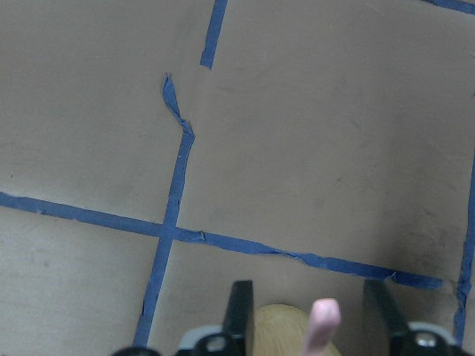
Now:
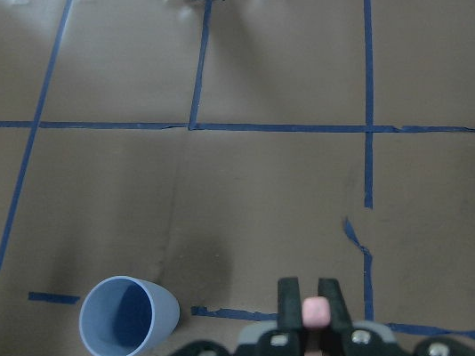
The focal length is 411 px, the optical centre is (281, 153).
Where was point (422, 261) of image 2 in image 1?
[263, 152]
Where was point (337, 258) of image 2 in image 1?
[142, 131]
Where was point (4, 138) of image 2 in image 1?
out of view
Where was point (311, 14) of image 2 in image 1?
out of view
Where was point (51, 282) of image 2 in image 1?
out of view
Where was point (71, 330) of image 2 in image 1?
out of view
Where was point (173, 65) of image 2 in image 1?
out of view
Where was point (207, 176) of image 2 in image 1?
out of view
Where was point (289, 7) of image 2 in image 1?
out of view
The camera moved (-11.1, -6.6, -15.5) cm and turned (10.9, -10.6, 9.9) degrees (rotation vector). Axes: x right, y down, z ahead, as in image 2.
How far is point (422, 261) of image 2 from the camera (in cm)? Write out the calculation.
Same point in image 1: (263, 152)
Lens distortion: small
Corrected for the turn = (263, 152) rotated by (-10.9, 10.6, -9.9) degrees = (347, 228)
Disparity in x = 347 - 422 = -75 px
Pixels from centre = 347 - 281 = 66 px
Depth = (focal length * move right - pixels from centre * move ahead) / disparity = (411 * (-11.1) - 66 * (-15.5)) / (-75) = (-4562.1 - (-1023)) / (-75) = -3539.1 / (-75) = 47.2 cm
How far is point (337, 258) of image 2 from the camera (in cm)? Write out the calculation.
Same point in image 1: (142, 131)
Lens distortion: small
Corrected for the turn = (142, 131) rotated by (-10.9, 10.6, -9.9) degrees = (226, 226)
Disparity in x = 226 - 337 = -111 px
Pixels from centre = 226 - 281 = -55 px
Depth = (focal length * move right - pixels from centre * move ahead) / disparity = (411 * (-11.1) - (-55) * (-15.5)) / (-111) = (-4562.1 - 852.5) / (-111) = -5414.6 / (-111) = 48.8 cm
